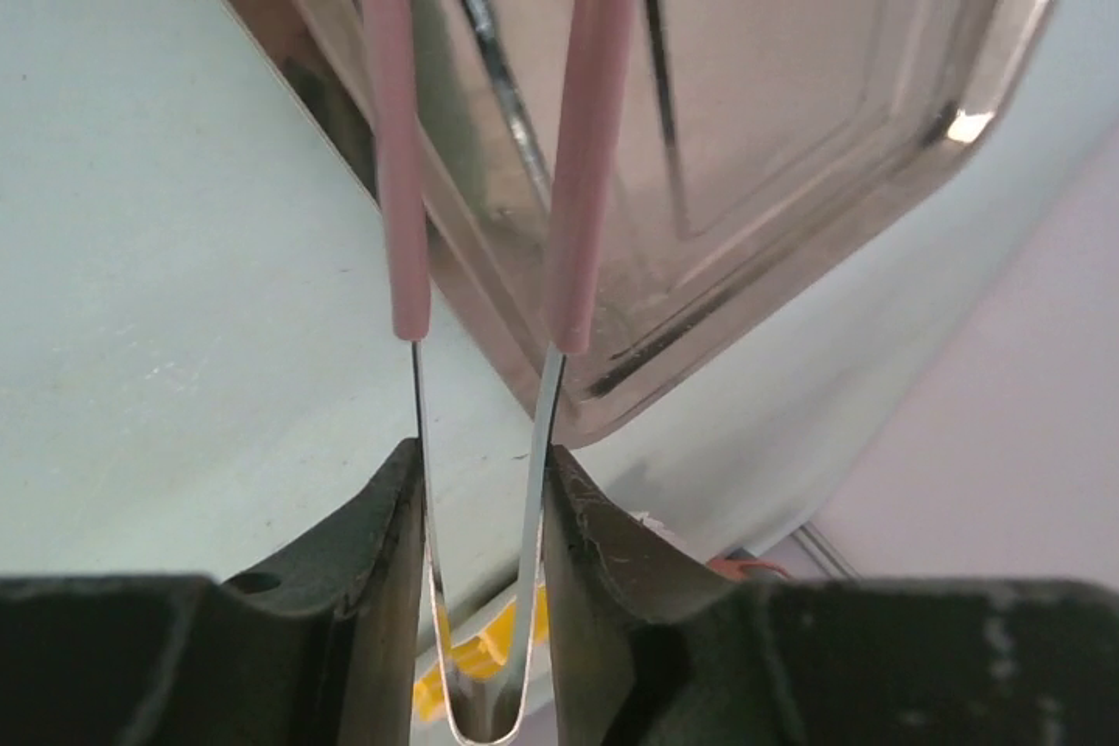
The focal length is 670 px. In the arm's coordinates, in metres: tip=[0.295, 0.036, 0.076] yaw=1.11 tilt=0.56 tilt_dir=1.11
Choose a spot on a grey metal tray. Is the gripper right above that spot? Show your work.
Grey metal tray: pixel (812, 108)
Where the gripper would land: (363, 282)
Gap right in the image ≈ 0.177 m
Gap up in the image ≈ 0.002 m
Image right, in the arm's axes = (cos(yaw), sin(yaw)) = (cos(1.11), sin(1.11)) = (0.445, 0.896)
Image up, in the arm's axes = (-sin(yaw), cos(yaw)) = (-0.896, 0.445)
Move = gap right × image right + gap up × image up = 0.177 × (0.445, 0.896) + 0.002 × (-0.896, 0.445) = (0.077, 0.159) m
Goal = tip + move = (0.295, 0.036) + (0.077, 0.159) = (0.372, 0.195) m
Length of the move = √(0.077² + 0.159²) = 0.177 m
Lined up (within 0.02 m)? 0.177 ≥ 0.02, so no
